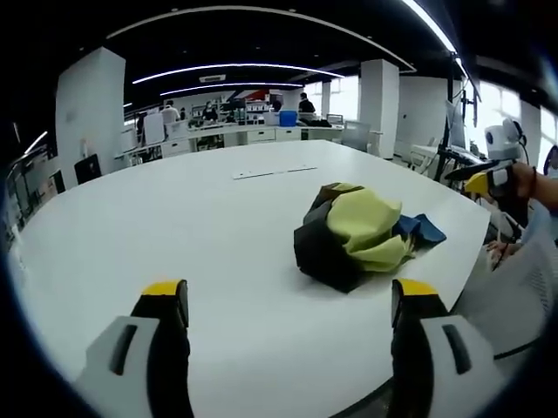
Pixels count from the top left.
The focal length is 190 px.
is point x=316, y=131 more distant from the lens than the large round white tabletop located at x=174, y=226 yep
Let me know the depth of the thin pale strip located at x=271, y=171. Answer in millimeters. I'd estimate 595 millimeters.
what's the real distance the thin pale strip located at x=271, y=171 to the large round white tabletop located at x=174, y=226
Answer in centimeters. Close to 36.2 centimeters.
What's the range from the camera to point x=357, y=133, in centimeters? Roughly 274.4 centimeters from the viewpoint.
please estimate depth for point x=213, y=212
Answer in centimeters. Point x=213, y=212 sits about 36.5 centimeters away.
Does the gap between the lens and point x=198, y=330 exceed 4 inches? yep
